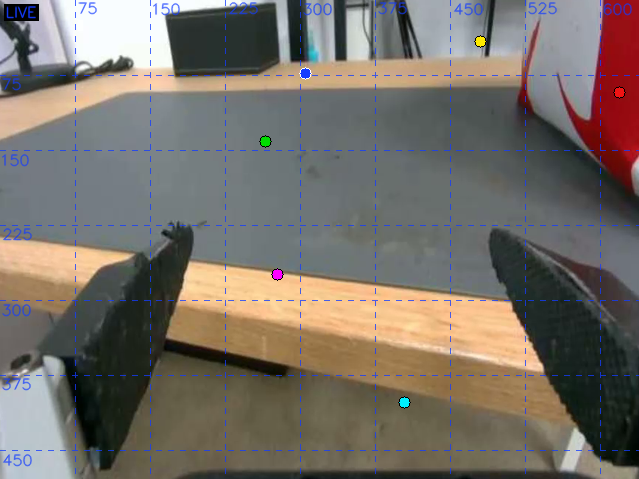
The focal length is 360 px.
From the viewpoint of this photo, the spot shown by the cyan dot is 1092 millimeters away.
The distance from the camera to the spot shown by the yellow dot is 2605 millimeters.
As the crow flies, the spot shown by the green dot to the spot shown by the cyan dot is 889 millimeters.
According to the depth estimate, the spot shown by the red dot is 220 millimeters from the camera.
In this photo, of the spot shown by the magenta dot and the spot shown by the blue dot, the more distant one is the spot shown by the blue dot.
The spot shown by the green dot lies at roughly 392 millimeters from the camera.
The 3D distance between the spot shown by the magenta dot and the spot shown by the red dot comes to 225 millimeters.
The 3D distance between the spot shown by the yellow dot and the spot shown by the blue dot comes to 2417 millimeters.
